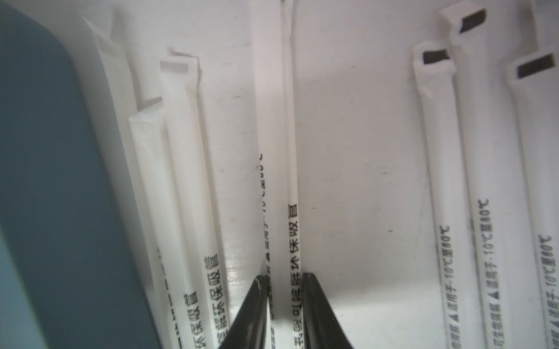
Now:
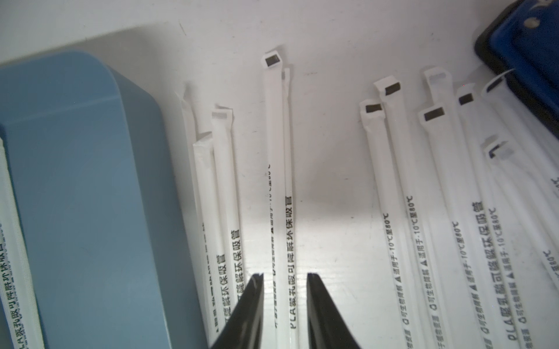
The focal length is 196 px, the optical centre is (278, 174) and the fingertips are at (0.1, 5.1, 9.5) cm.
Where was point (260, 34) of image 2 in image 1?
out of view
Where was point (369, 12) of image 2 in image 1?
out of view
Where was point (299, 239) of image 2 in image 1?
[309, 267]
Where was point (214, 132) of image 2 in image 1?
[166, 98]
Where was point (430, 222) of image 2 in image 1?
[506, 237]
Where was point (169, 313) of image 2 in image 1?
out of view
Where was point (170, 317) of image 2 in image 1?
out of view
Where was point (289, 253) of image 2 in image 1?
[294, 289]
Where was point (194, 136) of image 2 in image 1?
[132, 105]
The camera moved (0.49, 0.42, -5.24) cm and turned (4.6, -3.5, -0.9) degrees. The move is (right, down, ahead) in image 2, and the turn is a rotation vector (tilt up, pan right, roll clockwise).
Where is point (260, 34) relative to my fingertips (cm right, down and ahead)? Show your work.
In image 1: out of view, so can't triangulate
Depth: about 13.1 cm
Right of the camera: about -1.2 cm
Down from the camera: about -8.7 cm
From the fingertips = (right, down, depth) - fingertips = (-1.2, -8.7, 13.1) - (0.1, 5.1, 9.5) = (-1.3, -13.8, 3.6) cm
Is that point where the fingertips would close? no
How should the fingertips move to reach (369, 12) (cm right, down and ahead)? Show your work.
In image 1: out of view, so can't triangulate
Depth: about 12.5 cm
Right of the camera: about 5.8 cm
Down from the camera: about -9.6 cm
From the fingertips = (right, down, depth) - fingertips = (5.8, -9.6, 12.5) - (0.1, 5.1, 9.5) = (5.7, -14.7, 3.0) cm
Is that point where the fingertips would close? no
